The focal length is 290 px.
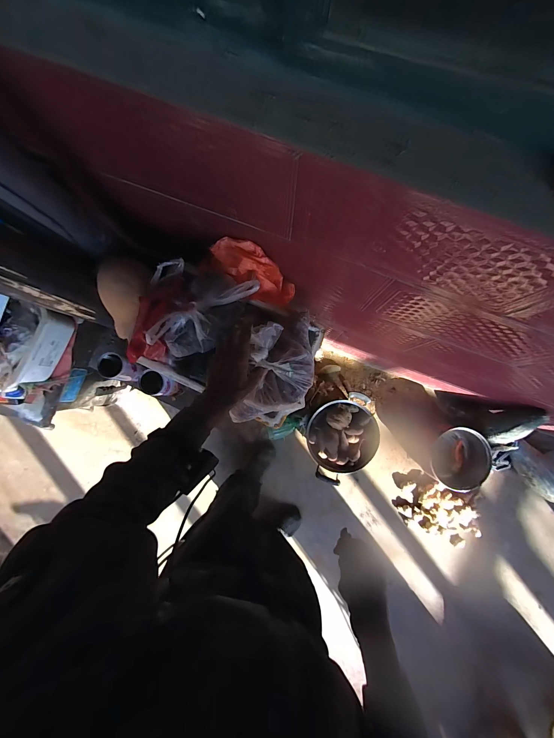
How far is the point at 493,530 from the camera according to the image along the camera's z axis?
1296 mm

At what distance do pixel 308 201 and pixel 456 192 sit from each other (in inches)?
7.25

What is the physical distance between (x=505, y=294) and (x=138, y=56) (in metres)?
0.593

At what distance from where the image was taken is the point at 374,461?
1.275m

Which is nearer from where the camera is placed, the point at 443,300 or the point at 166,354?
the point at 443,300

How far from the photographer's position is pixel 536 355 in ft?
2.329

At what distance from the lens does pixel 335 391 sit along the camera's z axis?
49.56 inches

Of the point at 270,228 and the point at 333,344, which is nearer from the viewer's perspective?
the point at 270,228

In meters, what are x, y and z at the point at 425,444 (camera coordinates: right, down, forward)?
(0.671, 0.341, 1.307)

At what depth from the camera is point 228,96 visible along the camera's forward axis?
0.340 meters

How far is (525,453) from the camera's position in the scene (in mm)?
1203

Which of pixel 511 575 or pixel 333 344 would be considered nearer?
pixel 333 344

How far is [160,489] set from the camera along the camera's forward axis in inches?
14.84

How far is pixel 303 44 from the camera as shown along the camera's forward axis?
0.276 metres

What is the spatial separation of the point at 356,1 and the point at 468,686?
2.049m

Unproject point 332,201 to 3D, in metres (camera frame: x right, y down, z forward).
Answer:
(0.076, -0.229, 0.395)

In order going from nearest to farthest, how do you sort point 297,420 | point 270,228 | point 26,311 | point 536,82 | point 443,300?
point 536,82 → point 270,228 → point 443,300 → point 26,311 → point 297,420

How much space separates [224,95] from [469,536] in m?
1.672

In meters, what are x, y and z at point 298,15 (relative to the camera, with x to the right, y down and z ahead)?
(0.019, -0.315, 0.257)

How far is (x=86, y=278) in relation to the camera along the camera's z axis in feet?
1.789

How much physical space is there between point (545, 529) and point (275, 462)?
1.243m

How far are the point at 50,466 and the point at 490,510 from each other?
6.368ft

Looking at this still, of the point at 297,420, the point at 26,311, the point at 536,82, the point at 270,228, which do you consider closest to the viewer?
the point at 536,82
